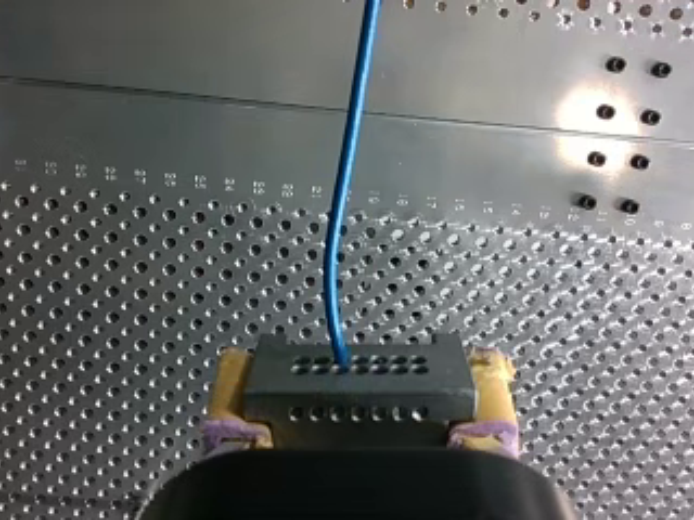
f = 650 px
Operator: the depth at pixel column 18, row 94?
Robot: 43.4 cm
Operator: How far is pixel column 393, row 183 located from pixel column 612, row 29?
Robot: 17.1 cm
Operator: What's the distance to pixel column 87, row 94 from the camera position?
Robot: 43.4 cm
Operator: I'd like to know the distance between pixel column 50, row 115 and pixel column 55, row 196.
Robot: 5.4 cm
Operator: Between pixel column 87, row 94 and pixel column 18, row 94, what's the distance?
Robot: 4.5 cm
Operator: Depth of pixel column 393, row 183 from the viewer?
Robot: 45.2 cm
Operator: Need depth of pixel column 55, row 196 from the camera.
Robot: 45.2 cm
